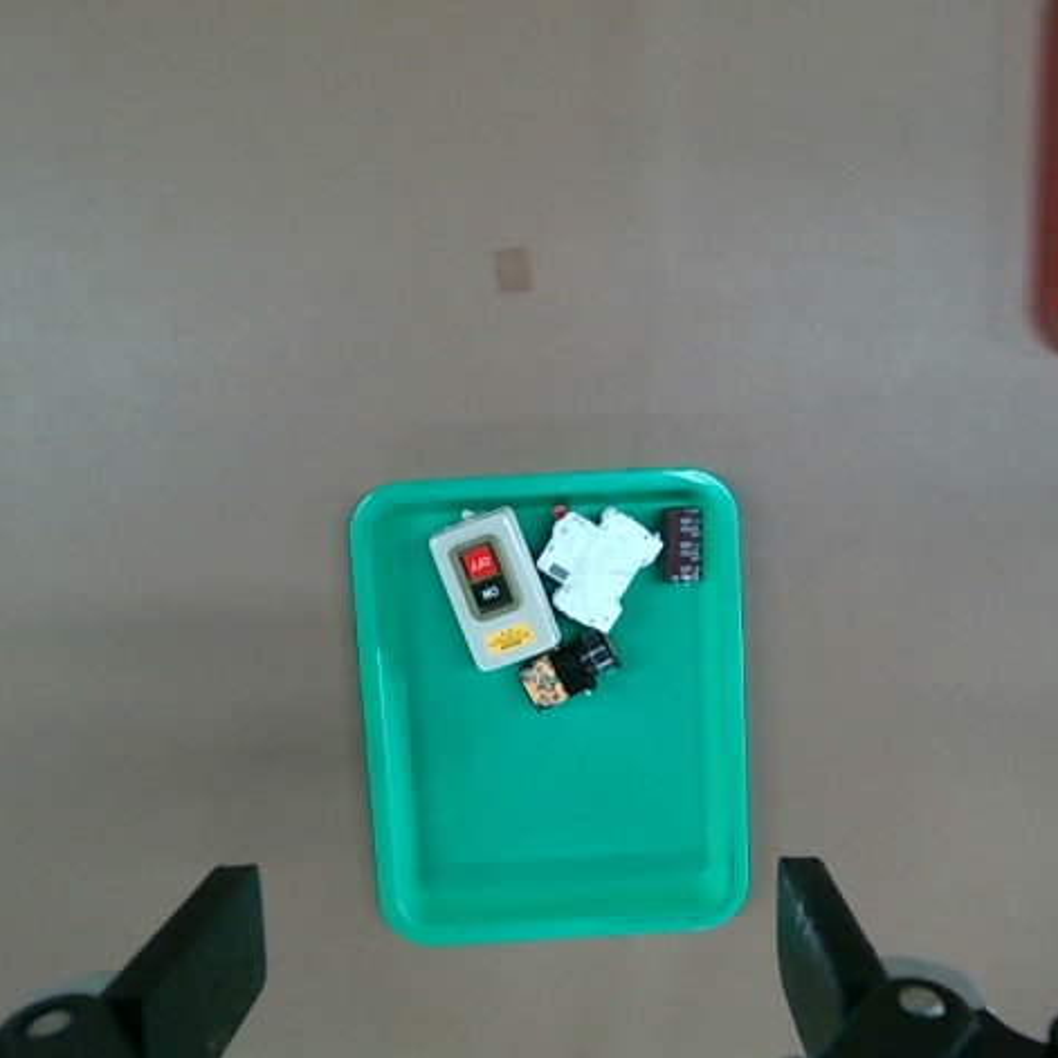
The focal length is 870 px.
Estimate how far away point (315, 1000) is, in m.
0.658
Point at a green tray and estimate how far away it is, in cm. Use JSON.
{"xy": [585, 818], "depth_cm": 64.2}
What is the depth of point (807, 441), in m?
0.613
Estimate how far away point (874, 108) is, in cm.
58.7
